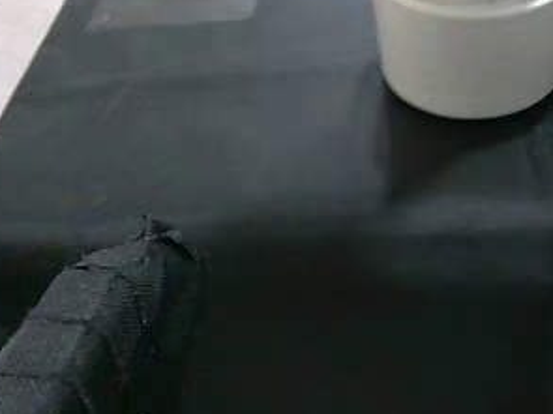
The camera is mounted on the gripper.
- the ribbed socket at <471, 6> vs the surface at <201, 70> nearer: ribbed socket at <471, 6>
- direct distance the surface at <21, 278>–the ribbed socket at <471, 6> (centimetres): 12
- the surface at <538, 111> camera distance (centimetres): 18
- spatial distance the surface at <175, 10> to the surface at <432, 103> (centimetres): 9
